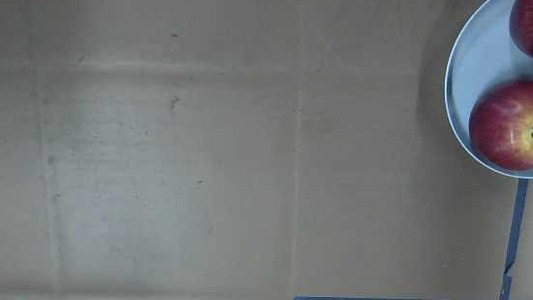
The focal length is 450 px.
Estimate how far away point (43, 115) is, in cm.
43.5
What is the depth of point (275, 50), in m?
0.424
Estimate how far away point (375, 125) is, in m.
0.442
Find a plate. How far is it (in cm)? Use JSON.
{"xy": [485, 59], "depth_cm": 42.2}
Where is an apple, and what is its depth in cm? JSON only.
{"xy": [520, 118], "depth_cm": 37.4}
